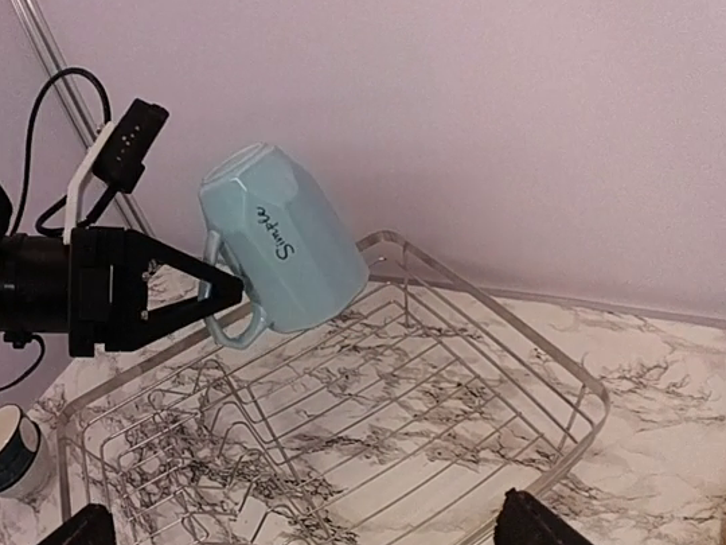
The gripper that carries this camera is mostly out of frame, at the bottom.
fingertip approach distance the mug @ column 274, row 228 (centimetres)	21.1
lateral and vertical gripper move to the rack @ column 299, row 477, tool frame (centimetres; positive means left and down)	(-0.1, +24.9)
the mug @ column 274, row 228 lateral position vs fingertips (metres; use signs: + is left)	+0.014
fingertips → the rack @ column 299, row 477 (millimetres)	346
